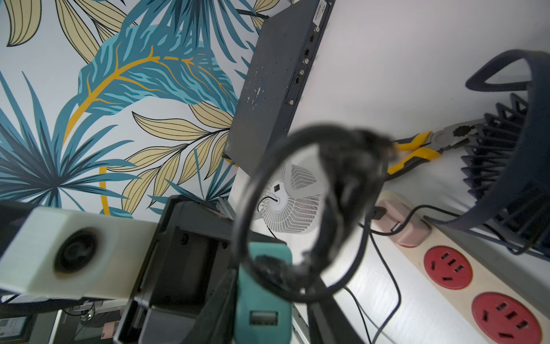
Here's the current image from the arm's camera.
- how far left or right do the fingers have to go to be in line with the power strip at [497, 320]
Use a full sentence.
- The side-to-side move that centers the gripper on the power strip at [497, 320] is 189 millimetres right.
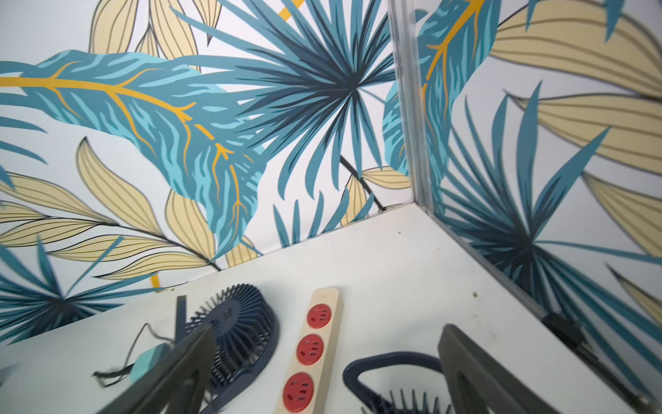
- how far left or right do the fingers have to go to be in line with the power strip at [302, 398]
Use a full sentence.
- The side-to-side move that centers the gripper on the power strip at [302, 398] is 28 millimetres left.
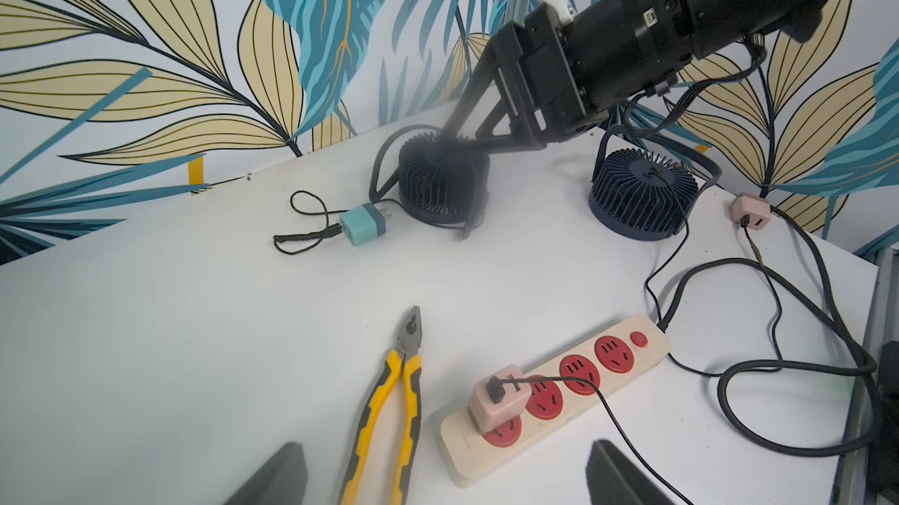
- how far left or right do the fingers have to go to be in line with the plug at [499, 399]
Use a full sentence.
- The side-to-side move that centers the gripper on the plug at [499, 399] is 39 millimetres right.
